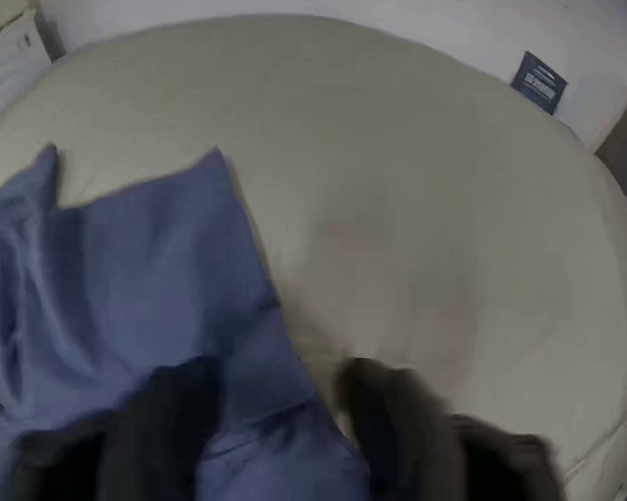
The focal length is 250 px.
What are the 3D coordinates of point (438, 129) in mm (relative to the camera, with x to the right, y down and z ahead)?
(122, -114, 199)

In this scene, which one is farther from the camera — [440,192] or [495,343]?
[440,192]

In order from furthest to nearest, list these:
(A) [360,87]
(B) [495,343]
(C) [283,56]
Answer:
(C) [283,56]
(A) [360,87]
(B) [495,343]

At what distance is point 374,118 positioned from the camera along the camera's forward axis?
0.19m

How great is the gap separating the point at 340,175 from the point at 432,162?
81 millimetres

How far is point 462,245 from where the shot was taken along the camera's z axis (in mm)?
140

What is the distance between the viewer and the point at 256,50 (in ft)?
0.81

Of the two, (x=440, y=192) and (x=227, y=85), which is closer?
(x=440, y=192)

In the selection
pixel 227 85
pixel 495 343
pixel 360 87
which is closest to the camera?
pixel 495 343

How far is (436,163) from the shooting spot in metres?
0.17

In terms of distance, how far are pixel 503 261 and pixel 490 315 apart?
0.140 feet

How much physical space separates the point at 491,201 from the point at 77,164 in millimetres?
347

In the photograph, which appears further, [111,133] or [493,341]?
[111,133]

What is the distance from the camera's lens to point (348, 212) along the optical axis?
0.14m

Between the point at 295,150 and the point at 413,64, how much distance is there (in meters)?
0.31

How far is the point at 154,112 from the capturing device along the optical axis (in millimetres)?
168

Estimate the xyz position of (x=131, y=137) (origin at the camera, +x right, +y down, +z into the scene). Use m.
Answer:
(-0.147, -0.095, 0.152)

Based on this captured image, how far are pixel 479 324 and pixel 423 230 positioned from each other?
6.7 cm

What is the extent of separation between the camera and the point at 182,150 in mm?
149

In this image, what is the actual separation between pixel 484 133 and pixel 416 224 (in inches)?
7.55

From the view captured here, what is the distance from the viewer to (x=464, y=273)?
13.2 centimetres

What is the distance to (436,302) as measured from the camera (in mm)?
125

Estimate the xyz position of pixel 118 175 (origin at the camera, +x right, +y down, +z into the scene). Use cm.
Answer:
(-14.0, -5.6, 13.6)
